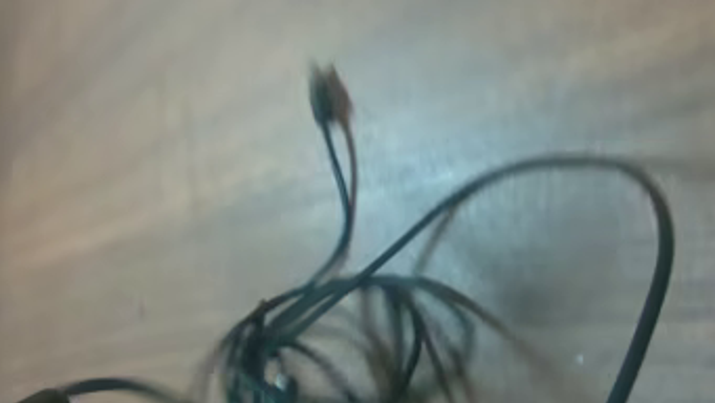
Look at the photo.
Q: How much is the distance from the surface at [395, 355] to the surface at [267, 378] (cm)? Just the number.
A: 8.7
Q: Give the depth of the surface at [365, 242] relative to the camera. (Unit: cm) Just the number.
A: 30.6
Q: Is the gap between the camera and the surface at [76, 72] smaller than 100 centimeters? Yes or no?
A: yes
Q: Is the surface at [659, 217] nearer the camera than the surface at [210, 370], or is it the reverse?
A: surface at [659, 217]
Q: For this image, determine the depth of the surface at [395, 355]. (Unit: cm) Just the number.
A: 28.8
Q: Estimate the real-world distance between the surface at [611, 240] and the surface at [365, 242]. (Unit: cm) Just the number.
A: 11.8
Q: How far off is the surface at [611, 240] from whoever took this picture (cm)? Just the number.
A: 21.9
